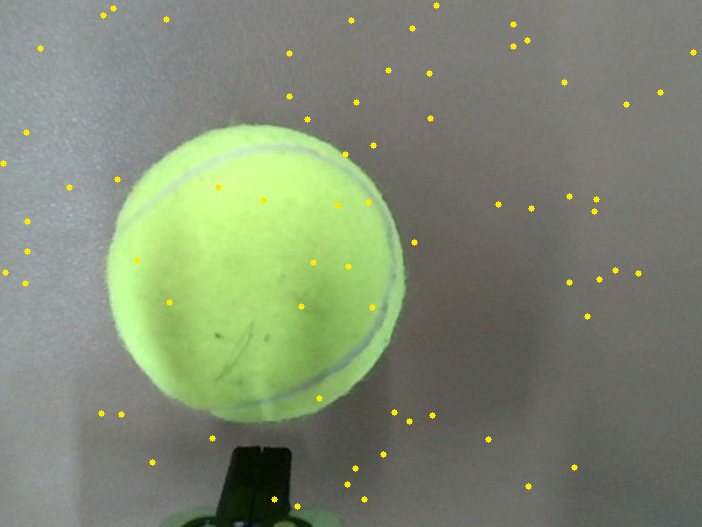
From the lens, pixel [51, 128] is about 15cm away.
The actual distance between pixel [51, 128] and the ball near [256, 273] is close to 8cm.
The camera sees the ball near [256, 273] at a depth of 11cm.
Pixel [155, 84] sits 16cm from the camera.
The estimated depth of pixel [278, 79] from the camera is 16cm.
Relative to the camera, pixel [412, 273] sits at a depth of 17cm.
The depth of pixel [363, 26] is 17cm.
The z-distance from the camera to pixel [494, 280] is 18cm.
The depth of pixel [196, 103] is 16cm.
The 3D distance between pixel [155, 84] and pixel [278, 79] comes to 3cm.
